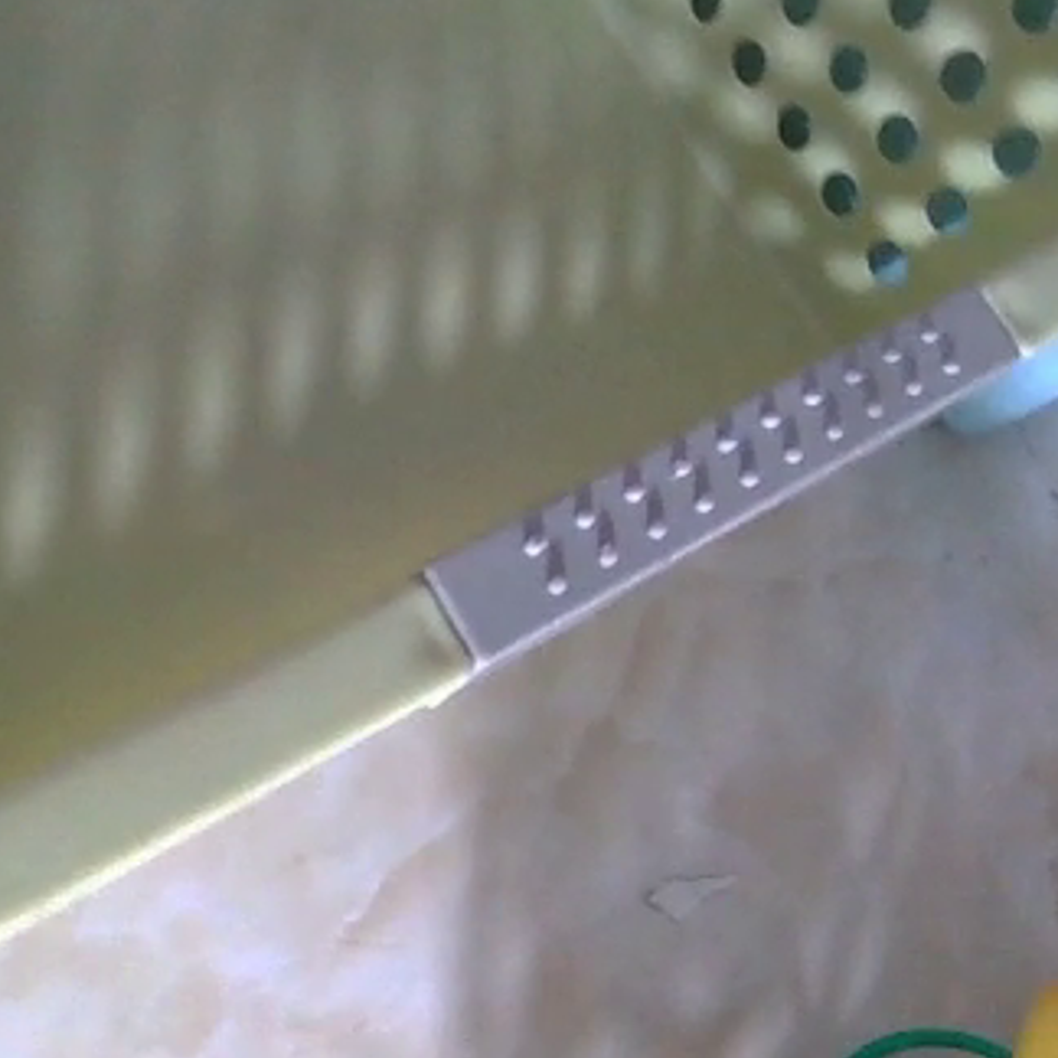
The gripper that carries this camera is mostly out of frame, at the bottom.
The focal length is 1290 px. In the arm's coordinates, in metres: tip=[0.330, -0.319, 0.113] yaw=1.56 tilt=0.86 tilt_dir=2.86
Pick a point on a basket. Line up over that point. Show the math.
Basket: pixel (11, 253)
Where the gripper would land: (170, 1053)
Error right in the picture ≈ -0.033 m
Error up in the picture ≈ 0.121 m
Picture right, in the arm's axes = (cos(yaw), sin(yaw)) = (cos(1.56), sin(1.56)) = (0.011, 1.000)
Picture up, in the arm's axes = (-sin(yaw), cos(yaw)) = (-1.000, 0.011)
Move = error right × picture right + error up × picture up = -0.033 × (0.011, 1.000) + 0.121 × (-1.000, 0.011) = (-0.121, -0.032) m
Target = tip + move = (0.330, -0.319) + (-0.121, -0.032) = (0.209, -0.351) m
Length of the move = √((-0.121)² + (-0.032)²) = 0.125 m
Lined up to begin with (within 0.02 m)? 0.125 ≥ 0.02, so no
